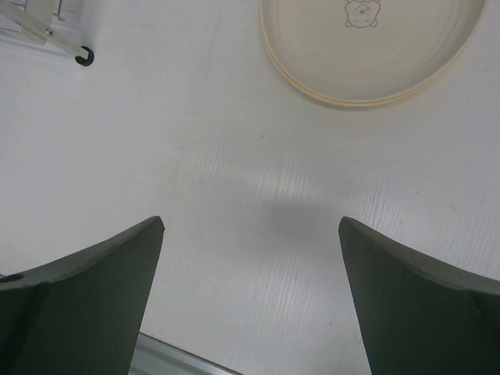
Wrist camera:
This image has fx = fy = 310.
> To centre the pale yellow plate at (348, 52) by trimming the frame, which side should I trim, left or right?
Left
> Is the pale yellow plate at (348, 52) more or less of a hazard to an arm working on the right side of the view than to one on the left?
More
